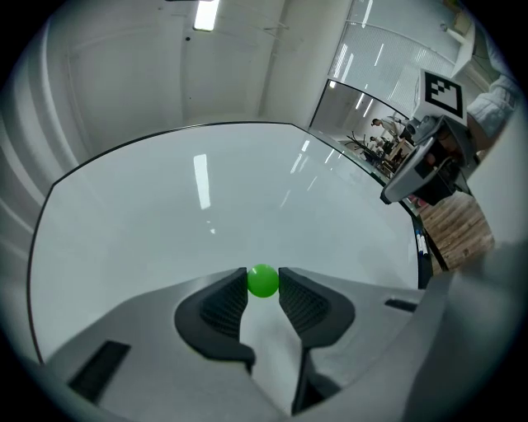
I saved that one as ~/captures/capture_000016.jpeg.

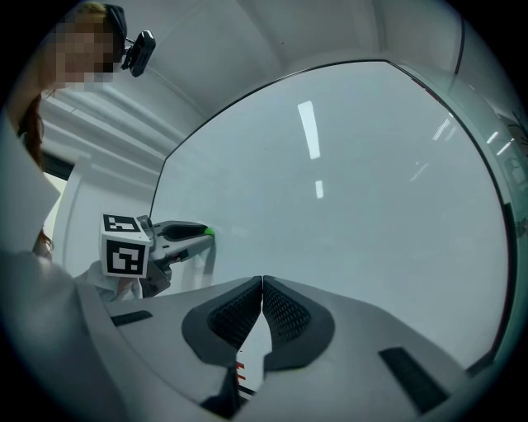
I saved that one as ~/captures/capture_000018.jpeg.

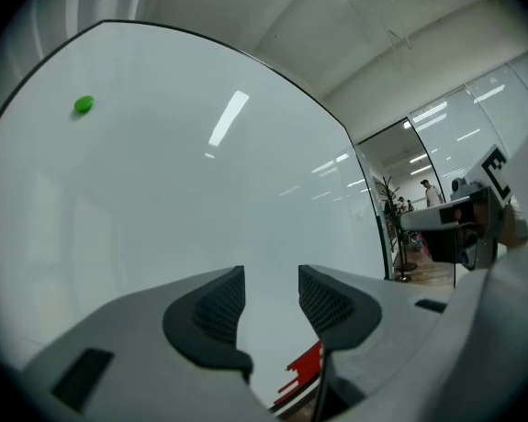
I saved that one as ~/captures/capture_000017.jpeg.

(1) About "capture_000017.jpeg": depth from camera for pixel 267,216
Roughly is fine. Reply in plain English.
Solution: The distance from the camera to pixel 267,216 is 8 inches.
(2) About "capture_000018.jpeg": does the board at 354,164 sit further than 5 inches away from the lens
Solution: yes
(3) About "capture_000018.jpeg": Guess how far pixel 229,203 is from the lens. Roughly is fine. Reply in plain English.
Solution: The range from the camera to pixel 229,203 is 10 inches.
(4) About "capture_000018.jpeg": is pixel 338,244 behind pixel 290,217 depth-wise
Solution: no
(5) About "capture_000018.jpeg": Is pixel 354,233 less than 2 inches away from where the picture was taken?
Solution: no
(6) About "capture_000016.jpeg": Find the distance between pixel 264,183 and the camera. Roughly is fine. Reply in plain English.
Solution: The camera is separated from pixel 264,183 by 10 inches.
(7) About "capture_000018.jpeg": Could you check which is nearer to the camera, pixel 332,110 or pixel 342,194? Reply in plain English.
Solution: Between pixel 332,110 and pixel 342,194, the lens is nearest to pixel 342,194.
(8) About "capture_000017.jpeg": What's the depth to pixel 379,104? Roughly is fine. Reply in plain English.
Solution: From the lens, pixel 379,104 is about 54 inches away.
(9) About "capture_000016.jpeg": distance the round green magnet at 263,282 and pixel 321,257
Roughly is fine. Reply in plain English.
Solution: The real-world distance between the round green magnet at 263,282 and pixel 321,257 is approximately 5 inches.
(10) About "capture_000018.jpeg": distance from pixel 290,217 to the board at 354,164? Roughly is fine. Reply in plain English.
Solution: Measured point to point, pixel 290,217 and the board at 354,164 are 5 inches apart.
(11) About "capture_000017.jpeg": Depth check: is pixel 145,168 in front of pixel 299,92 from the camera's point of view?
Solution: yes
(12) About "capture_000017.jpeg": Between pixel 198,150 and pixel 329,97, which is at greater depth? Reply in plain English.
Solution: For pixel 198,150 versus pixel 329,97, the deeper object is pixel 329,97.
